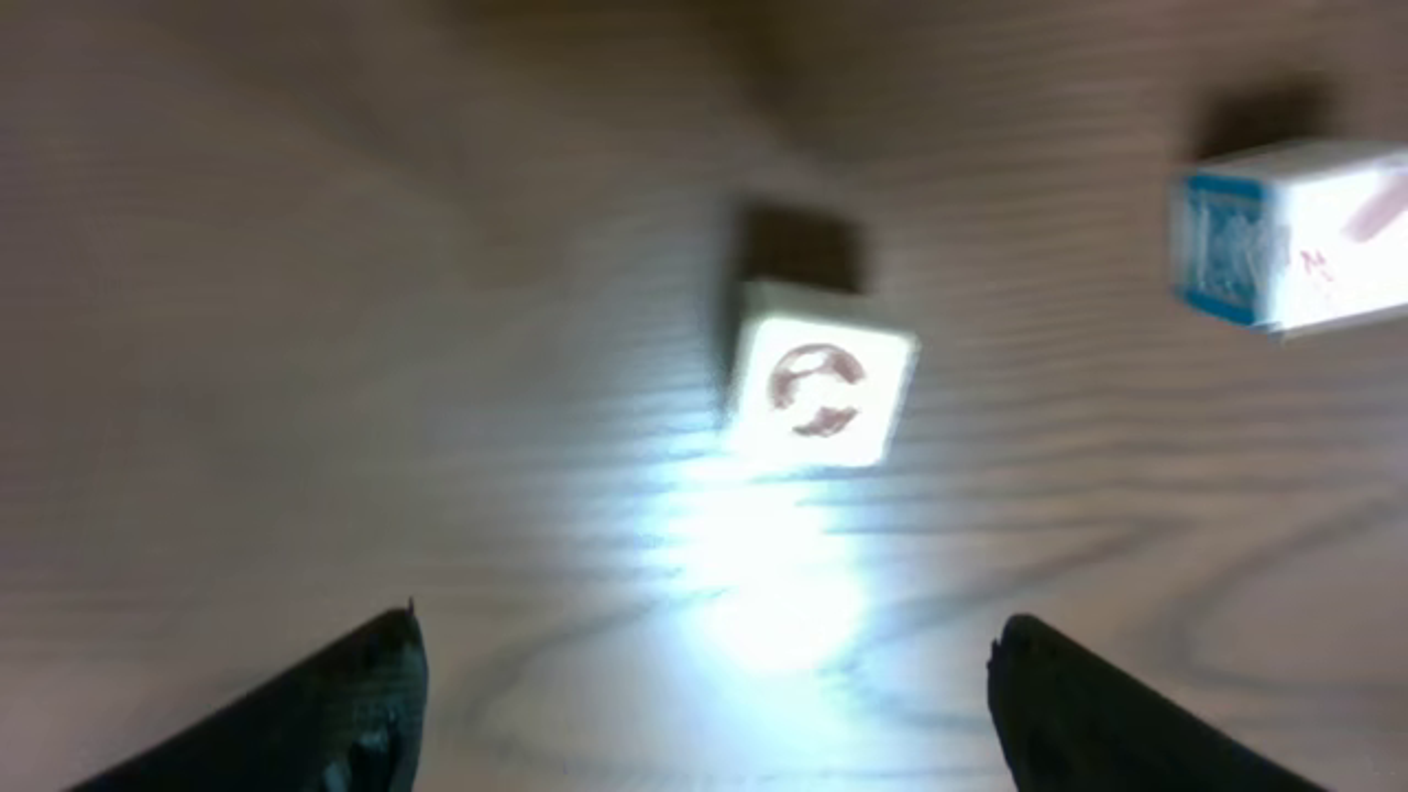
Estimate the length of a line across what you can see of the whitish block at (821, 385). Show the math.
Actual size ≈ 3.8 cm
Endpoints: (810, 465), (834, 292)
Apparent size = √((834 − 810)² + (465 − 292)²) = 175 px
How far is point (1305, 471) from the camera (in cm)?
18.9
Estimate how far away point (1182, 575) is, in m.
0.199
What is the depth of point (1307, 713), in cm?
22.2
